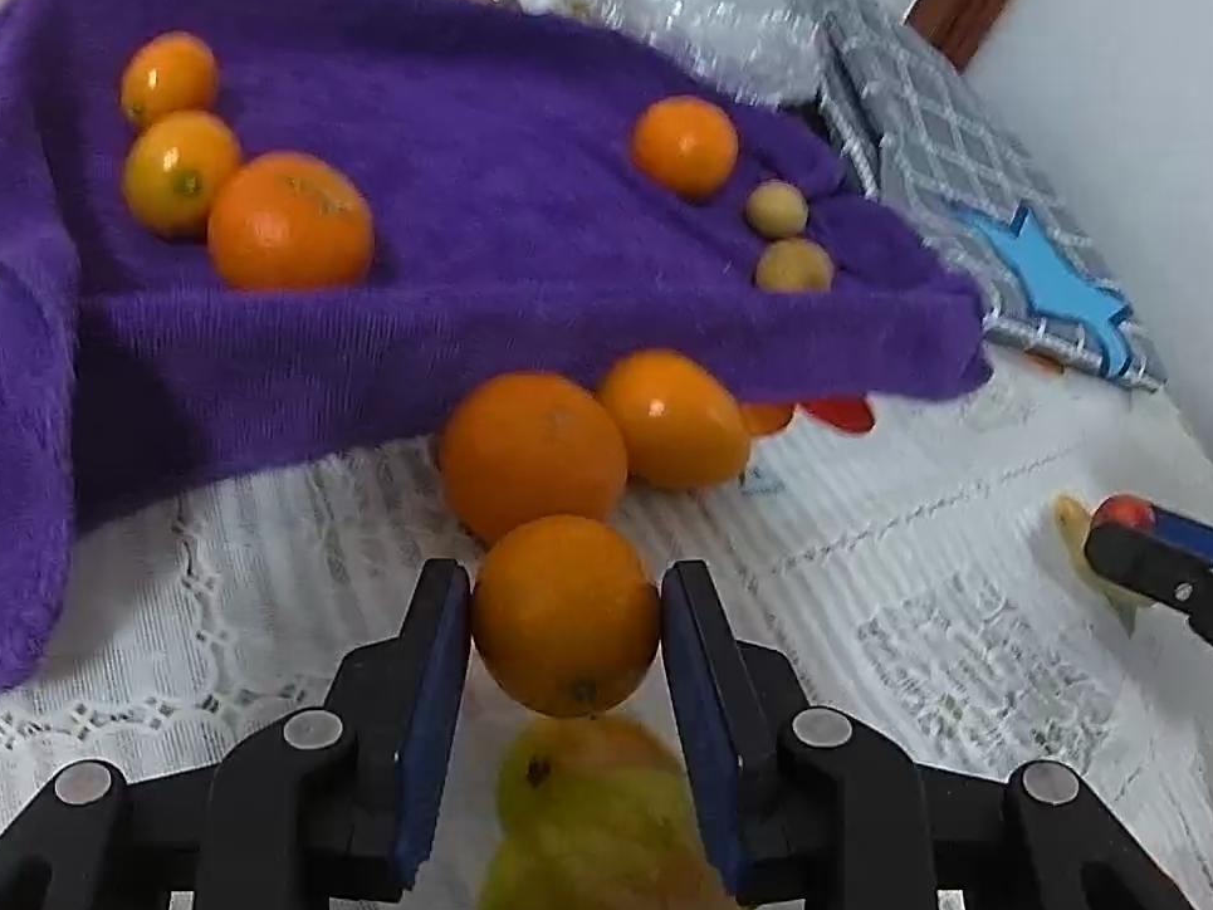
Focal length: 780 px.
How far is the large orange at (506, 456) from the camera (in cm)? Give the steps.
Physical size ≈ 3.8 cm
Edges: (441, 472), (617, 431)
Size in the image = √((617 - 441)² + (472 - 431)²) = 181 px
Distance from the camera = focal length × physical size / size in the image = 780 × 3.8 / 181 = 16.4 cm
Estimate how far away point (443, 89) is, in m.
0.307
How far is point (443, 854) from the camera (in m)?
0.113
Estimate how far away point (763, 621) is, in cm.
17.5
